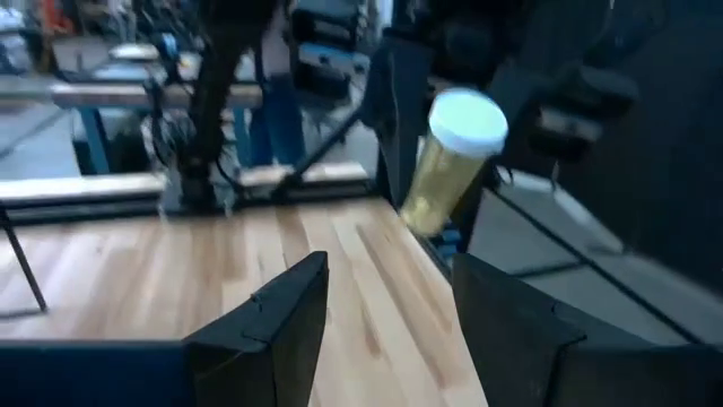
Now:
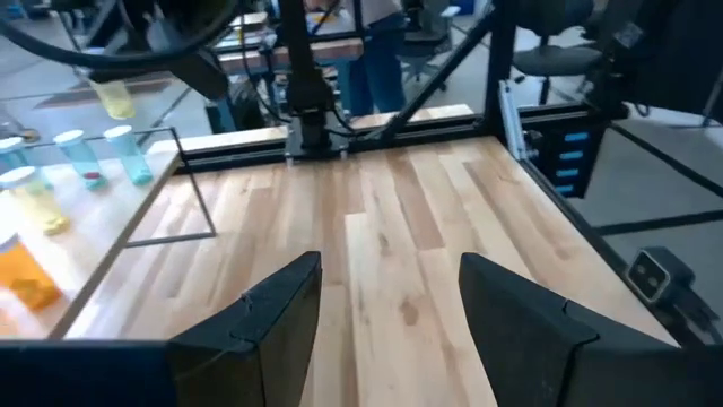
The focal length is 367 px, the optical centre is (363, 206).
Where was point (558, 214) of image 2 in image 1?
[442, 281]
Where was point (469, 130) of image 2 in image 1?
[361, 191]
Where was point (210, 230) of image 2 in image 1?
[38, 304]
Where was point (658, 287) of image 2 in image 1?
hidden
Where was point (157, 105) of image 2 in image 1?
[9, 131]
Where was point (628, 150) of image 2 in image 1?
[499, 209]
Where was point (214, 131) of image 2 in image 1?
[80, 170]
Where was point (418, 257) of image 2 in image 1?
hidden
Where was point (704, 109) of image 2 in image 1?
[552, 174]
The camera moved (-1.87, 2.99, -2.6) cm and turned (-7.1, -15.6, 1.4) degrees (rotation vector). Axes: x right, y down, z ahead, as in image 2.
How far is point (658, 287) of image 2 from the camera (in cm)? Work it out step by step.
In image 1: hidden, so can't triangulate
Depth ≈ 36.4 cm
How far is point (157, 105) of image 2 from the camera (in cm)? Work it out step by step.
In image 1: (9, 131)
Lens distortion: small
Corrected for the turn = (9, 131) rotated by (7.1, 15.6, -1.4) degrees = (156, 107)
Shift in y = 107 − 105 = 2 px, too small to triangulate
Depth ≈ 362.1 cm
